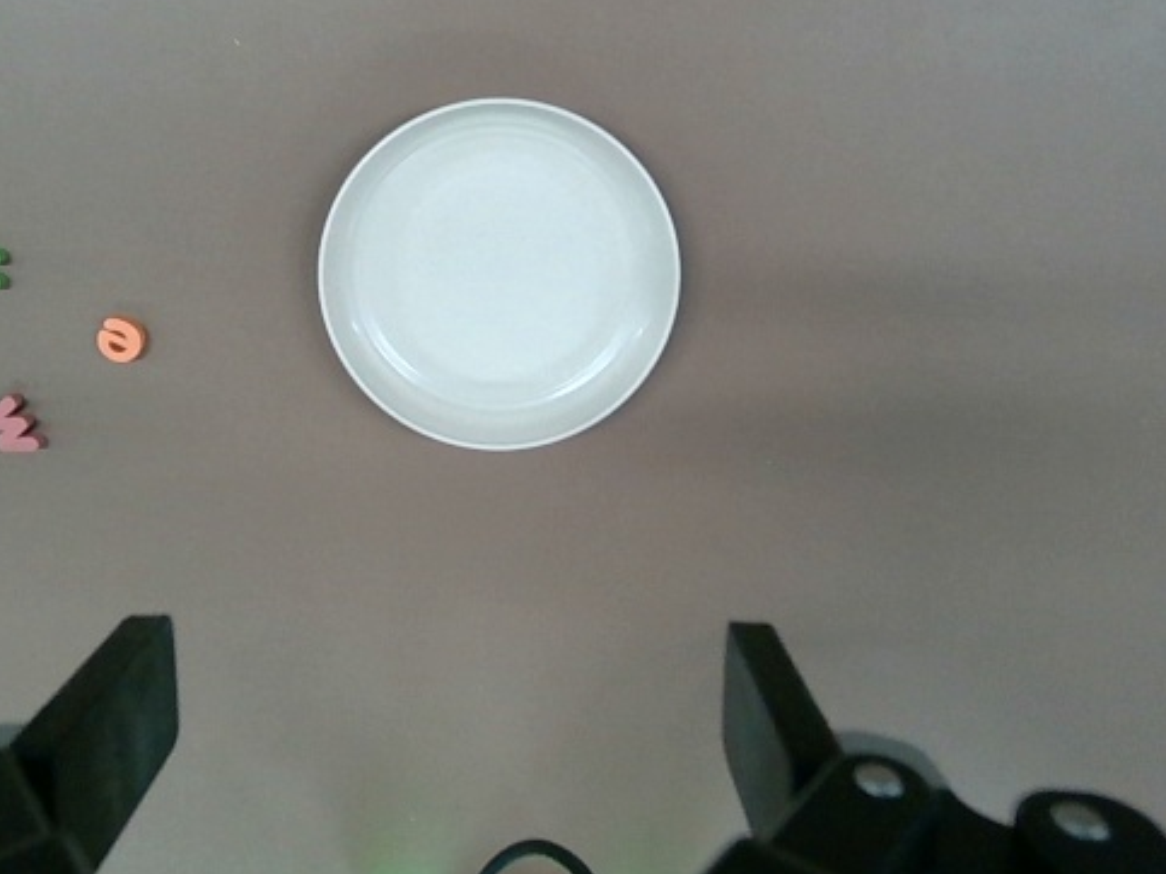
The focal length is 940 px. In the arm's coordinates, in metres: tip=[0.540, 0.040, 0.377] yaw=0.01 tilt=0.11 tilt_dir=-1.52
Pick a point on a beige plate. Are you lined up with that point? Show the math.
Beige plate: at (496, 271)
Spot straight below the gripper: (490, 257)
Offset right in the picture ~ 0.003 m
Offset up in the picture ~ -0.008 m
Picture right, in the arm's axes = (cos(yaw), sin(yaw)) = (cos(0.01), sin(0.01)) = (1.000, 0.010)
Picture up, in the arm's axes = (-sin(yaw), cos(yaw)) = (-0.010, 1.000)
Move = offset right * picture right + offset up * picture up = 0.003 * (1.000, 0.010) + (-0.008) * (-0.010, 1.000) = (0.003, -0.008) m
Goal = tip + move = (0.540, 0.040) + (0.003, -0.008) = (0.543, 0.032) m
Distance to move = sqrt(0.003**2 + (-0.008)**2) = 0.009 m
Lined up (within 0.02 m)? 0.009 < 0.02, so yes
